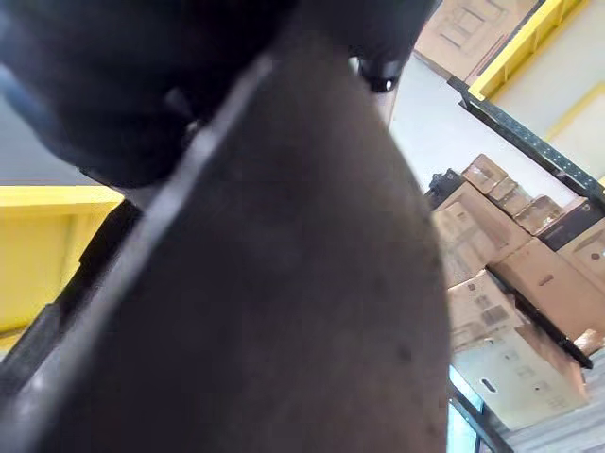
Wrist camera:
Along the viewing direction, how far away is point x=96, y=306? Around 4.6 cm.
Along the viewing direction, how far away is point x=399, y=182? Around 8.7 cm.
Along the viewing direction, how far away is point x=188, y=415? Around 5.3 cm.
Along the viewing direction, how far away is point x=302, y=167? Around 5.7 cm.
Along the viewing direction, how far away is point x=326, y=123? Around 6.2 cm.
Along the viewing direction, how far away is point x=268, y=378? Around 6.3 cm.
